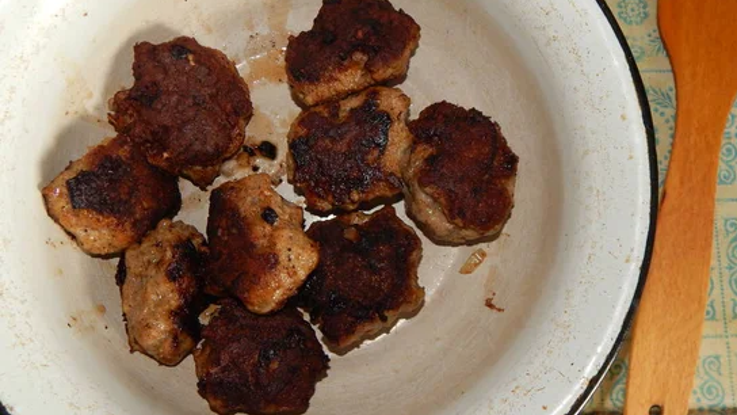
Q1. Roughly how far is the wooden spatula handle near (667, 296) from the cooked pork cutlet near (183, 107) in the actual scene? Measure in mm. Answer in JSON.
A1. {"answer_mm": 243}

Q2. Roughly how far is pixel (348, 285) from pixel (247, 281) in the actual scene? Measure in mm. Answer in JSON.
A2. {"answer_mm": 47}

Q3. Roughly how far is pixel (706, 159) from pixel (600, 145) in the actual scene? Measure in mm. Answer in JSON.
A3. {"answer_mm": 91}

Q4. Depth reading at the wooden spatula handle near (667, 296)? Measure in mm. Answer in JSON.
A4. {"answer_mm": 473}

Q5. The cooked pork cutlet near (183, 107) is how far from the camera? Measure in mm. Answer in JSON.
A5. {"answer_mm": 435}

